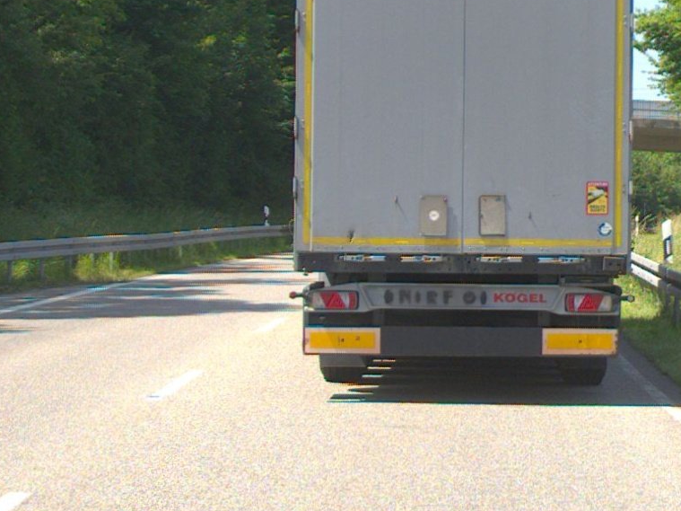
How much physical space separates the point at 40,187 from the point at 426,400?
4943 centimetres

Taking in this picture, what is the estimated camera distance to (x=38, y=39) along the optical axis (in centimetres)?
6713

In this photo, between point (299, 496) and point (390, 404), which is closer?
point (299, 496)

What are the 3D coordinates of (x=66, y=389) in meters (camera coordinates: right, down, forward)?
(-2.18, 1.06, 24.66)

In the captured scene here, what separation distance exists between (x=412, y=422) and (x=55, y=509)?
20.7 ft

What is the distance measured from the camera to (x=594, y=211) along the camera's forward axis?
882 inches

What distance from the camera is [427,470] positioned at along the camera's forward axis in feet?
57.8

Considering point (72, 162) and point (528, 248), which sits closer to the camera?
point (528, 248)

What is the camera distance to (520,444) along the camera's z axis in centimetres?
1955

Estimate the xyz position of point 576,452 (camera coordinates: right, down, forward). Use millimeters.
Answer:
(1479, 1220, 19209)

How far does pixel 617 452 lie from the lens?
19.1 meters

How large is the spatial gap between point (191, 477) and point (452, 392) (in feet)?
26.1

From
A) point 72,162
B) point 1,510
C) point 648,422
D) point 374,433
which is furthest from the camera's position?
point 72,162

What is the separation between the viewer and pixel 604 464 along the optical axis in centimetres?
1816

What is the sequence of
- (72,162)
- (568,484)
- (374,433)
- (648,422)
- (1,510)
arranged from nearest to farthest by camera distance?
(1,510), (568,484), (374,433), (648,422), (72,162)

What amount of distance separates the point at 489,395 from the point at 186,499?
8.68 m

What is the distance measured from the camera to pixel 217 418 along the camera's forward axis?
21.4 meters

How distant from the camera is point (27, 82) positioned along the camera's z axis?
222 feet

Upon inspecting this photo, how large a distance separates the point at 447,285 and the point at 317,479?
354 inches

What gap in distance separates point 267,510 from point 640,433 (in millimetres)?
5665

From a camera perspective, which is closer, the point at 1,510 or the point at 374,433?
the point at 1,510

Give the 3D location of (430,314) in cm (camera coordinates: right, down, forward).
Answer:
(69, 45, 2354)

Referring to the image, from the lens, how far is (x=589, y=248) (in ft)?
73.8
